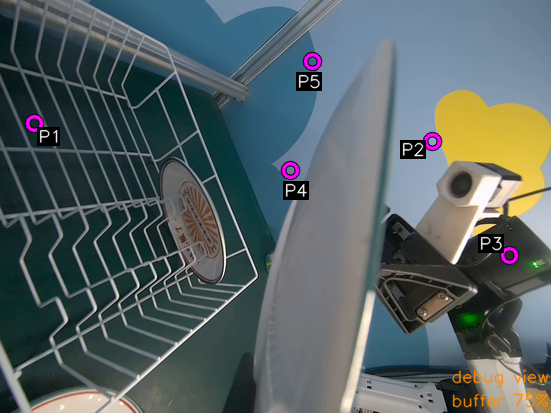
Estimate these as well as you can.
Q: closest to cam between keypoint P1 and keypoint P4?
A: Keypoint P1.
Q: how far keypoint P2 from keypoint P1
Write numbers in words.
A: Seventy-eight centimetres.
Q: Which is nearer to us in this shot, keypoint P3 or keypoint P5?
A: Keypoint P3.
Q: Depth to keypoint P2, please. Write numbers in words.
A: Sixty-two centimetres.
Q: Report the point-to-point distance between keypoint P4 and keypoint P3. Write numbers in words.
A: Fifty-eight centimetres.
